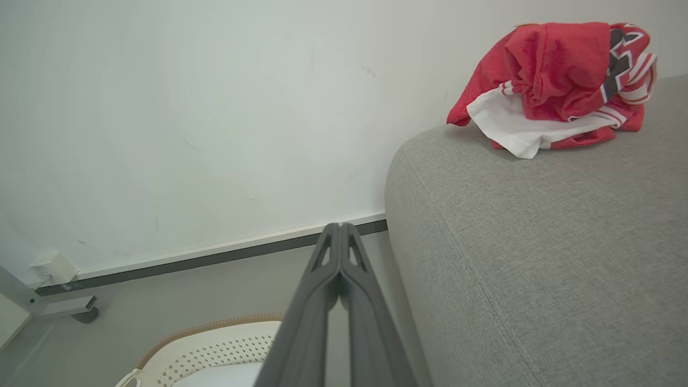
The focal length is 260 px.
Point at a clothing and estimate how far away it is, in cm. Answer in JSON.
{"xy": [577, 67], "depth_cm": 23.9}
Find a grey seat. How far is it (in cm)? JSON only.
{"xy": [540, 241], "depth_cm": 22.1}
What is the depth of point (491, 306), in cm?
21.4
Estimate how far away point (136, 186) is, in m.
0.65
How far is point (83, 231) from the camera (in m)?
0.73
